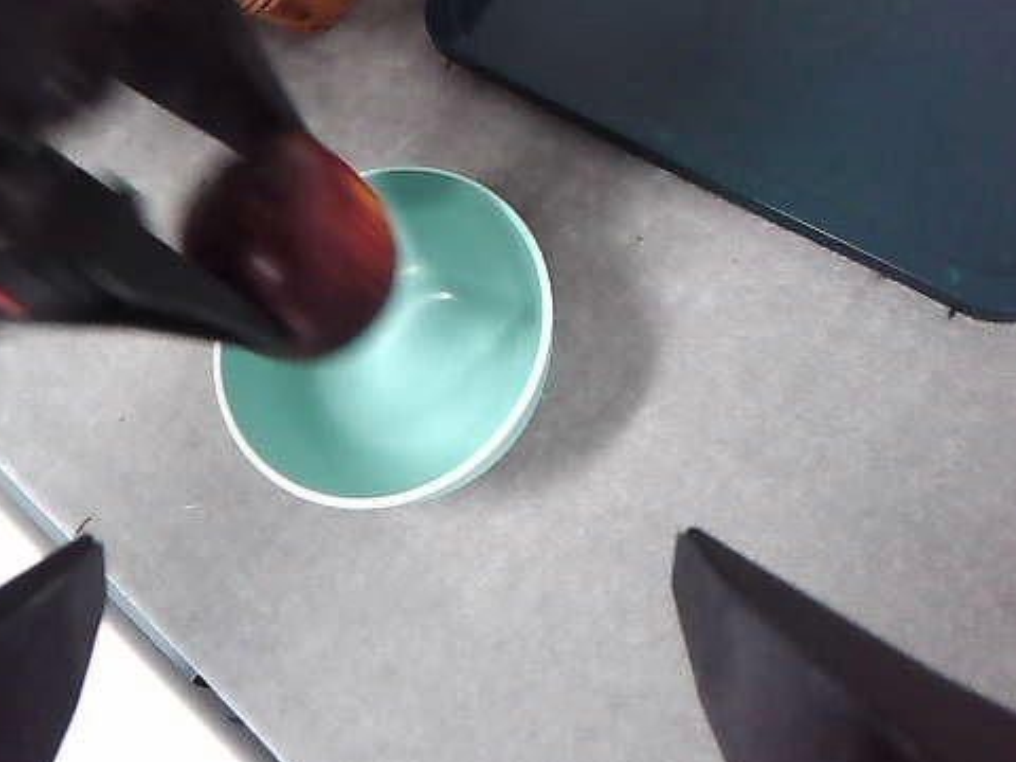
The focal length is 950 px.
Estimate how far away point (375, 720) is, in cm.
32.7
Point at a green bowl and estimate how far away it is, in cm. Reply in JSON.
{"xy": [403, 415], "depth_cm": 35.7}
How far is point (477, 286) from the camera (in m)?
0.355
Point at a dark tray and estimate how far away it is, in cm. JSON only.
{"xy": [792, 13], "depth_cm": 36.0}
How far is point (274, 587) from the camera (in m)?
0.357
